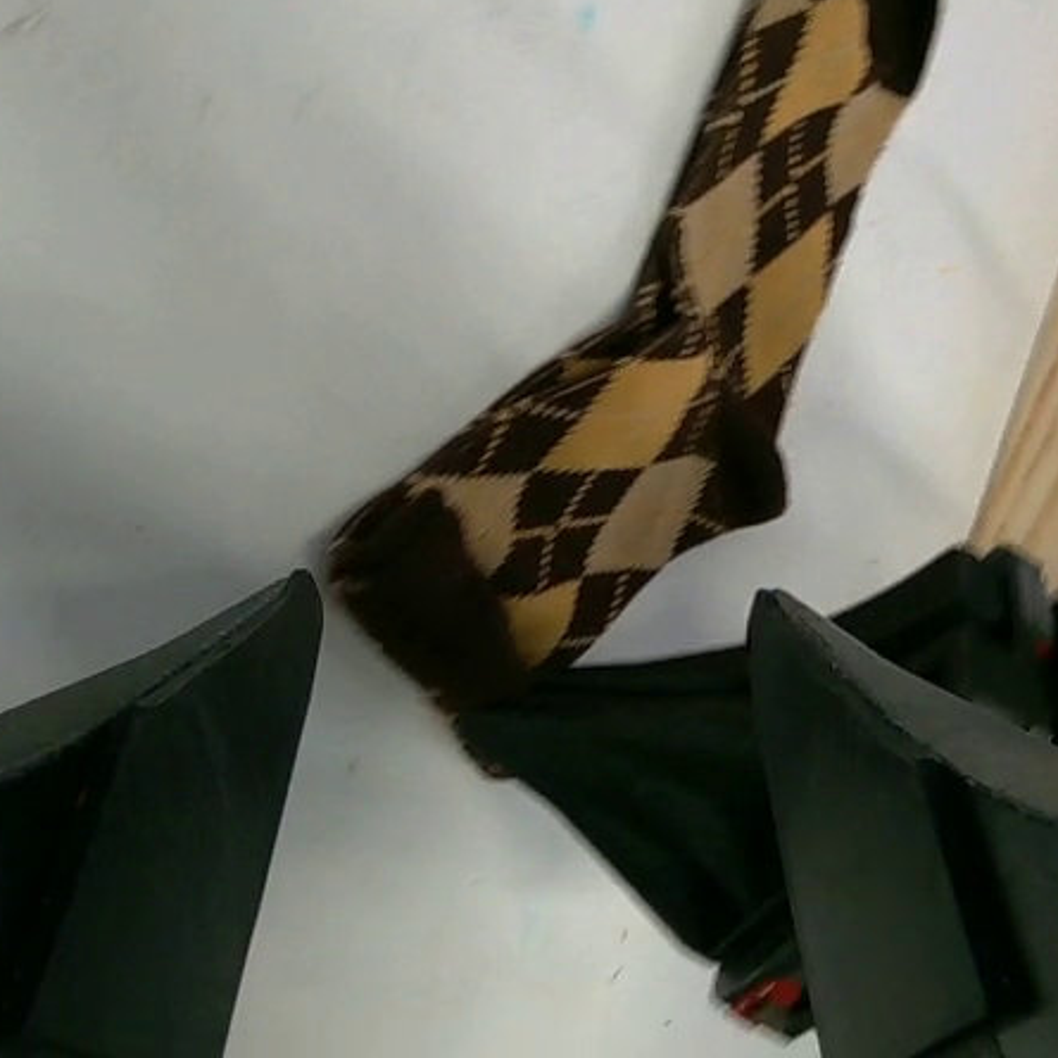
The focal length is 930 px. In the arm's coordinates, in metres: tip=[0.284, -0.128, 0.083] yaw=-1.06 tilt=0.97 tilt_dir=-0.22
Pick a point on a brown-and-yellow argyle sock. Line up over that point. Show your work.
Brown-and-yellow argyle sock: at (628, 452)
Spot straight below the gripper: (299, 516)
Gap right in the image ≈ 0.087 m
Gap up in the image ≈ 0.006 m
Image right, in the arm's axes = (cos(yaw), sin(yaw)) = (cos(-1.06), sin(-1.06)) = (0.489, -0.872)
Image up, in the arm's axes = (-sin(yaw), cos(yaw)) = (0.872, 0.489)
Move = gap right × image right + gap up × image up = 0.087 × (0.489, -0.872) + 0.006 × (0.872, 0.489) = (0.048, -0.073) m
Goal = tip + move = (0.284, -0.128) + (0.048, -0.073) = (0.332, -0.201) m
Length of the move = √(0.048² + (-0.073)²) = 0.087 m
Lined up to begin with (within 0.02 m)? 0.087 ≥ 0.02, so no
